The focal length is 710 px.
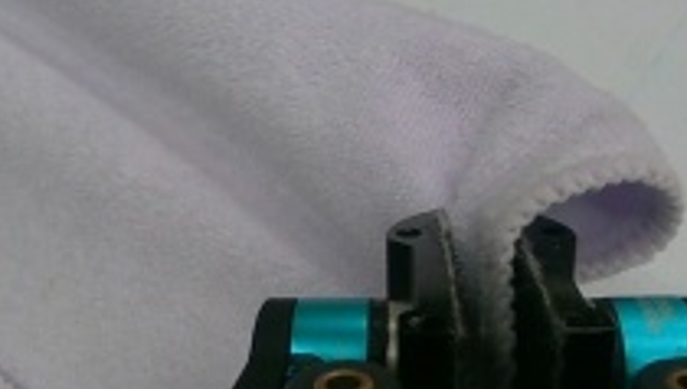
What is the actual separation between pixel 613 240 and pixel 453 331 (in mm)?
69

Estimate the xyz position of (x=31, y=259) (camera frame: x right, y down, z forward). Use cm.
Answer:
(-8.2, 1.8, 19.4)

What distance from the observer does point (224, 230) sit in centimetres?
18.3

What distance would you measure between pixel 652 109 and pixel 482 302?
0.484 feet

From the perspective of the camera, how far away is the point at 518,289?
9.0cm

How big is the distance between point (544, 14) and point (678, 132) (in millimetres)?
67

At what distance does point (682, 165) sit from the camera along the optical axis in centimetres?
20.1

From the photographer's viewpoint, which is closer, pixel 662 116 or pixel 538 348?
pixel 538 348

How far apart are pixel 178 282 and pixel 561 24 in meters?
0.154

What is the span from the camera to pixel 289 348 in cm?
8.2

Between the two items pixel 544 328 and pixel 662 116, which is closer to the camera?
pixel 544 328

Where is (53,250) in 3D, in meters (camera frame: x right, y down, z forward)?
(-0.076, 0.015, 0.194)

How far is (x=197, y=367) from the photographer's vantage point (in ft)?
0.570

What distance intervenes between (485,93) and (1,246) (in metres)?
0.135

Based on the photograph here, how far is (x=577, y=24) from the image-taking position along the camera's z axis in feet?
0.798

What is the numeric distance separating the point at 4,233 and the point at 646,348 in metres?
0.174

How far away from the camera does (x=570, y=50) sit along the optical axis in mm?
235

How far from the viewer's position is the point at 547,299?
0.080 m

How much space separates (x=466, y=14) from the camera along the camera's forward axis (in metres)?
0.251

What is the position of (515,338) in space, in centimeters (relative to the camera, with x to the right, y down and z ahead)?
(2.2, 1.8, 8.9)
